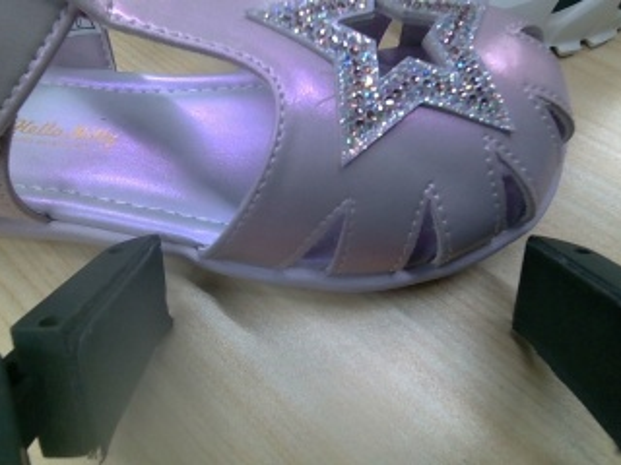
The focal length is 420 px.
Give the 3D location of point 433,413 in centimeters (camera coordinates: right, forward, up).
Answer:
(2.7, 9.2, -3.9)

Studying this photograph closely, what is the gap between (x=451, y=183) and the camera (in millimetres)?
81

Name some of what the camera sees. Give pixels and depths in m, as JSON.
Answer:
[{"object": "purple sandal", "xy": [299, 165], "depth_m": 0.075}]

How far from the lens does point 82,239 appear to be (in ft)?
0.335

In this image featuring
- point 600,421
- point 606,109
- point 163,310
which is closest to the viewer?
point 600,421

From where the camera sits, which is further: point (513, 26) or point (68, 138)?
point (68, 138)

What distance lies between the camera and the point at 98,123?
11.2 centimetres

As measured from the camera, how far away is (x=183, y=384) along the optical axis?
0.093m

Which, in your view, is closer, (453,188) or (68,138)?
(453,188)

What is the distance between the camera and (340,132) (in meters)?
0.075

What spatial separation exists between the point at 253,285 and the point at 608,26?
14.7 cm

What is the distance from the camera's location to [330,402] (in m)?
0.092

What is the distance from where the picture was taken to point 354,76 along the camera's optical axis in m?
0.075

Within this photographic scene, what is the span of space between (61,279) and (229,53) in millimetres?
71

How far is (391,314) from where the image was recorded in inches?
4.00

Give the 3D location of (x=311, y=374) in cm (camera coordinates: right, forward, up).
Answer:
(0.0, 9.5, -3.2)

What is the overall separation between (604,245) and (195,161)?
10.9 centimetres

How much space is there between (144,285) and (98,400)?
0.022 metres
